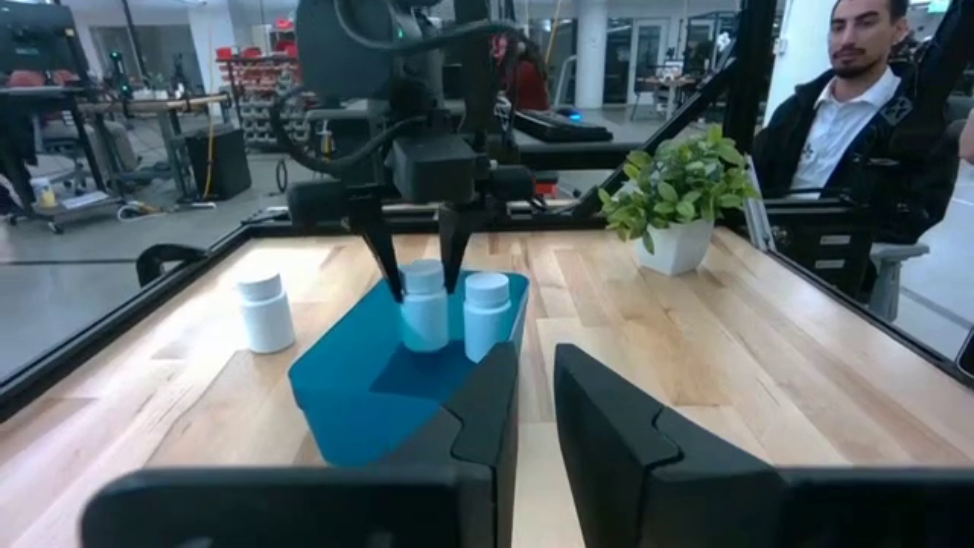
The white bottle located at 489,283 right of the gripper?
no

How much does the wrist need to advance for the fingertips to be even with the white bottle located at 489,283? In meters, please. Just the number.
0.272

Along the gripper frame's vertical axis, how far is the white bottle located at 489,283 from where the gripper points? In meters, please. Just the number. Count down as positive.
0.082

